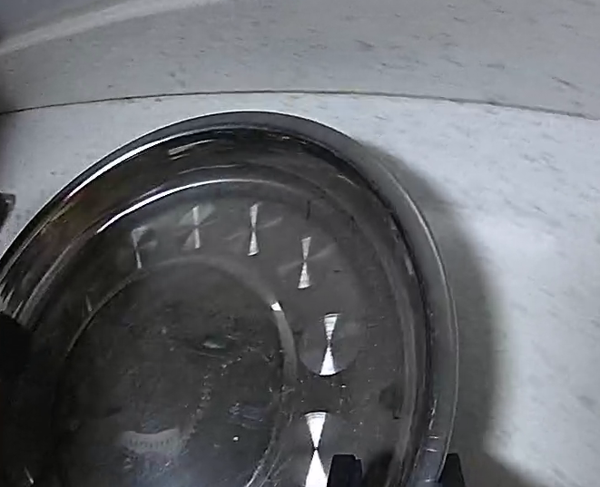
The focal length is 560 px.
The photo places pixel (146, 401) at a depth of 16.9 cm.
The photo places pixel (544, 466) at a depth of 11.6 cm.
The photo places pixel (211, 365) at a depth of 16.7 cm.
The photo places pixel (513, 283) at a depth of 14.6 cm.
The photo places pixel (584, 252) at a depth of 14.3 cm.
